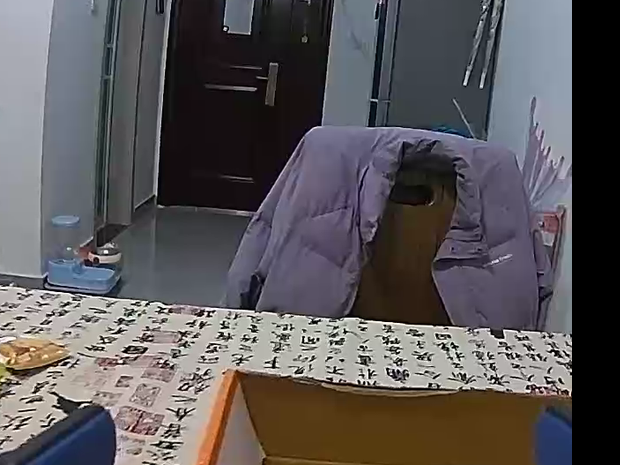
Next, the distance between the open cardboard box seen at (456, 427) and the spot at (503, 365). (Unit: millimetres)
Approximately 235 millimetres.
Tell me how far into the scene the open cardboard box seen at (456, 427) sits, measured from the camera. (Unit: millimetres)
Approximately 408 millimetres.
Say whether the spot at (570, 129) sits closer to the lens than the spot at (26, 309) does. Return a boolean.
False
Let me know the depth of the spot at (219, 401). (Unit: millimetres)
Approximately 360 millimetres.
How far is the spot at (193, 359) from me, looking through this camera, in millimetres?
Approximately 585 millimetres.
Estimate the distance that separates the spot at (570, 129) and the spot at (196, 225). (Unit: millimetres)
Approximately 2730 millimetres.
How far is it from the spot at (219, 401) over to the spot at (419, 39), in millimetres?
Approximately 2870 millimetres.
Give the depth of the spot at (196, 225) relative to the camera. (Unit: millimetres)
Approximately 4286 millimetres.
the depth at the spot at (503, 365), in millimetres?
Approximately 619 millimetres.
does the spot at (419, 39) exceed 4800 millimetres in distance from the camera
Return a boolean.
False
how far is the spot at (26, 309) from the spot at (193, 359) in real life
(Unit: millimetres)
Approximately 210 millimetres.
